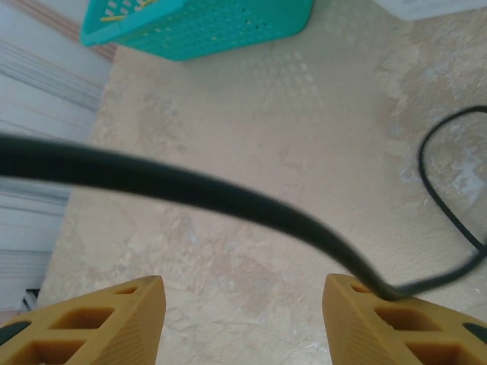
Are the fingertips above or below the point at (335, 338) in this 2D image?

above

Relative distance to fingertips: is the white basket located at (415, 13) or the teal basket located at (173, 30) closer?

white basket

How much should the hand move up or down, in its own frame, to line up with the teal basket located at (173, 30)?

up 0.073 m

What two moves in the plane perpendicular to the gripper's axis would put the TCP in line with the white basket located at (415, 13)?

right 0.106 m, then up 0.082 m

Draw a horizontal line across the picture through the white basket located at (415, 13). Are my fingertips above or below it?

below

